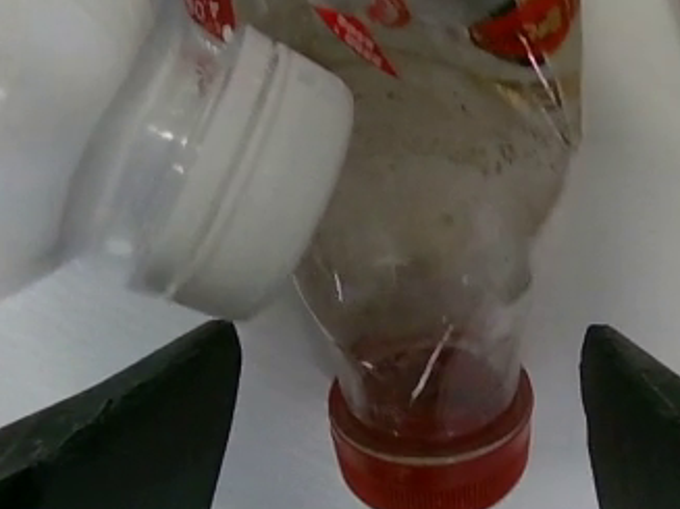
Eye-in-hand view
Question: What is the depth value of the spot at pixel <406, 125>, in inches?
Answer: It's 4.4 inches away.

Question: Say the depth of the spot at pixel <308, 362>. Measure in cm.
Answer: That's 17.7 centimeters.

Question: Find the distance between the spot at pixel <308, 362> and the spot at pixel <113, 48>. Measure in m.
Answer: Roughly 0.074 meters in a straight line.

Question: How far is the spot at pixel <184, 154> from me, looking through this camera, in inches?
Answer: Close to 3.9 inches.

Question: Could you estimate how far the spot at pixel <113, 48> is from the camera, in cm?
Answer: 14.6 centimeters.

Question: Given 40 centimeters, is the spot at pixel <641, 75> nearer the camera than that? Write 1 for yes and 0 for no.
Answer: 1

